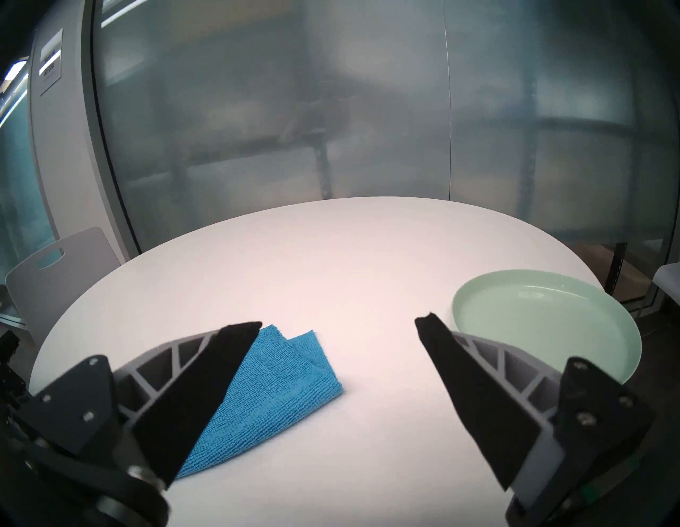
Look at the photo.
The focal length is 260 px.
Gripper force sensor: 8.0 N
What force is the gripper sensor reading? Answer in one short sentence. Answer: The gripper force sensor reads 8.0 N.
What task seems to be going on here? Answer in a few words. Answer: Possibly clearing or wiping a table.
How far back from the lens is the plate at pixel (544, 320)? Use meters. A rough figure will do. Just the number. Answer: 0.24
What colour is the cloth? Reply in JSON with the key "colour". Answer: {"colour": "blue"}
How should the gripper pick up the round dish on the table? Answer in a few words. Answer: Grip it gently by the rim.
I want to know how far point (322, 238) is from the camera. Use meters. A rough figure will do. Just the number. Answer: 0.54
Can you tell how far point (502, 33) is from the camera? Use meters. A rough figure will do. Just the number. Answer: 0.66
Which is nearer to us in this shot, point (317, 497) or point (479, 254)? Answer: point (317, 497)
